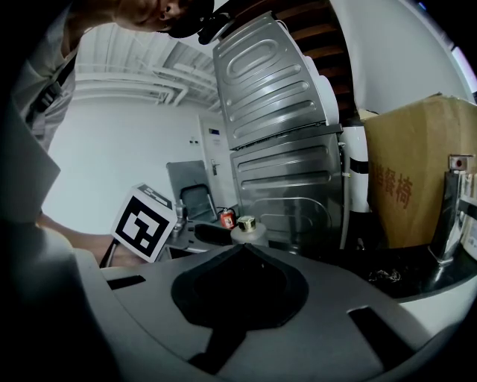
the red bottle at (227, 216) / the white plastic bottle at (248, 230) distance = 79 centimetres
